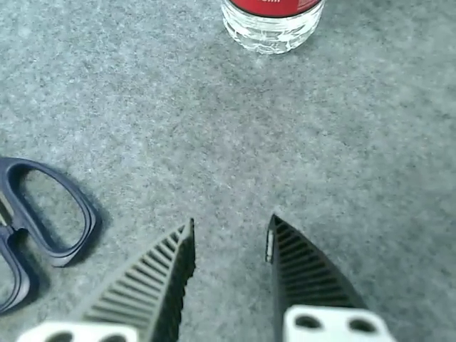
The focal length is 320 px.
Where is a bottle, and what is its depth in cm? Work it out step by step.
Location: (271, 21)
Edge pixels: (225, 27), (315, 27)
Apparent size = 315 - 225 = 90 px
Actual size ≈ 5.1 cm
Depth = focal length × actual size / apparent size = 320 × 5.1 / 90 = 18.1 cm
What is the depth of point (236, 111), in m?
0.184
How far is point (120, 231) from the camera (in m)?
0.170
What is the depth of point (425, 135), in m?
0.173
